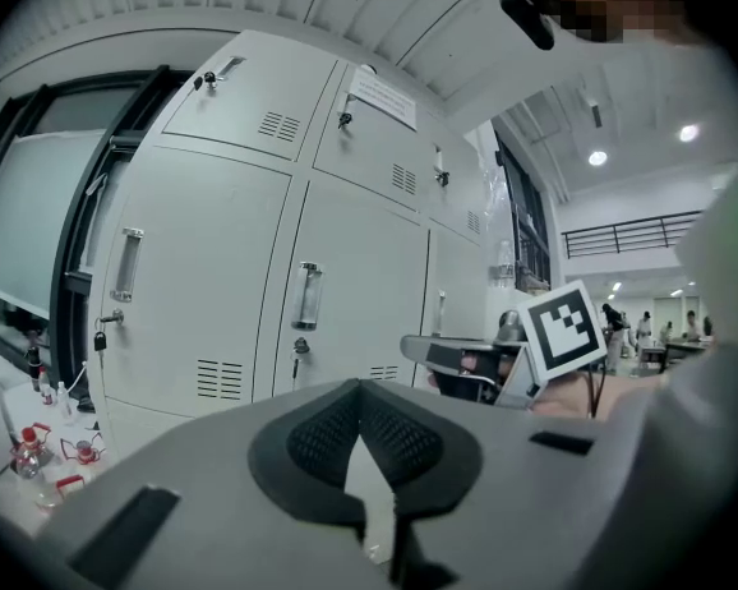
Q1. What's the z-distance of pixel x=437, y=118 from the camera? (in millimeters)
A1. 503 millimetres

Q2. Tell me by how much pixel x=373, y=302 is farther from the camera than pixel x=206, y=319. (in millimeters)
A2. 139 millimetres

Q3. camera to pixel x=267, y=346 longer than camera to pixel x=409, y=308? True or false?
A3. False

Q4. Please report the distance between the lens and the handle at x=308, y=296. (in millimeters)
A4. 301 millimetres

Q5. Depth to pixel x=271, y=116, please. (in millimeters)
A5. 253 millimetres

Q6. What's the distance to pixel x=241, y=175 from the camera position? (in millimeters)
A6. 240 millimetres

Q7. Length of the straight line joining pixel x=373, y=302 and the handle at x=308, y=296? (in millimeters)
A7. 123 millimetres

